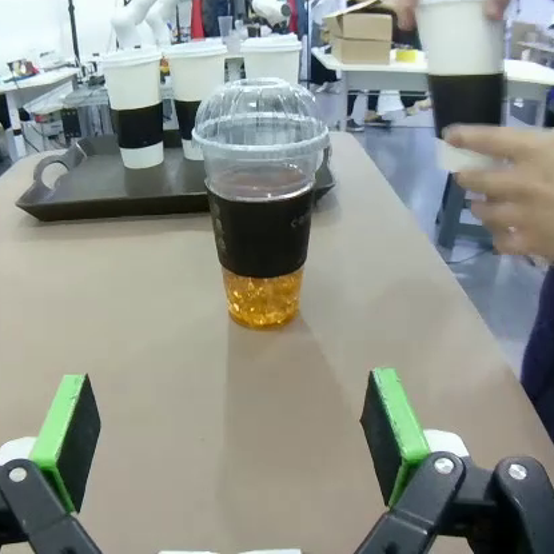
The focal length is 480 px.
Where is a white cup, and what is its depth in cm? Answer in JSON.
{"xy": [131, 70], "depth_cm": 61.3}
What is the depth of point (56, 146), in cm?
294.9
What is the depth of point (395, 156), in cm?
331.1
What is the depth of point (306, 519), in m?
0.221
